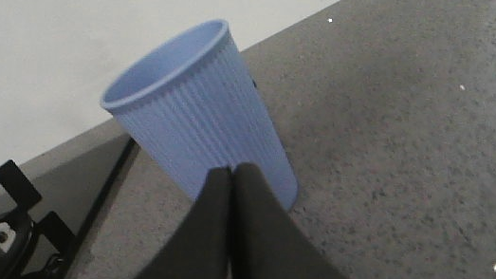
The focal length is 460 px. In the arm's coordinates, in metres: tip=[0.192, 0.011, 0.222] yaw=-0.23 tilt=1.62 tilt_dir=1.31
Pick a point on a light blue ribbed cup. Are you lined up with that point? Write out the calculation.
Light blue ribbed cup: pixel (187, 102)
Where the gripper would land if lowered vertically: below the image
Offset right in the image ≈ -0.028 m
Offset up in the image ≈ 0.108 m
Image right, in the arm's axes = (cos(yaw), sin(yaw)) = (cos(-0.23), sin(-0.23)) = (0.974, -0.228)
Image up, in the arm's axes = (-sin(yaw), cos(yaw)) = (0.228, 0.974)
Move = offset right * image right + offset up * image up = -0.028 * (0.974, -0.228) + 0.108 * (0.228, 0.974) = (-0.003, 0.112) m
Goal = tip + move = (0.192, 0.011) + (-0.003, 0.112) = (0.189, 0.123) m
Length of the move = sqrt((-0.003)^2 + 0.112^2) = 0.112 m
Lined up (within 0.02 m)? 0.112 >= 0.02, so no
